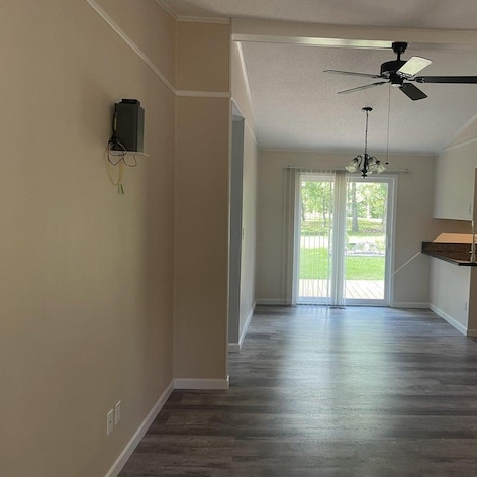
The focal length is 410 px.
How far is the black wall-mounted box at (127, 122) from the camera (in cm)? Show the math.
Endpoints: (128, 98), (126, 152)
Actual span ≈ 27.1 cm
Span in pixels = √((128 − 126)² + (152 − 98)²) = 54 px
Depth = focal length × actual span / span in pixels = 410 × 27.1 / 54 = 205.8 cm
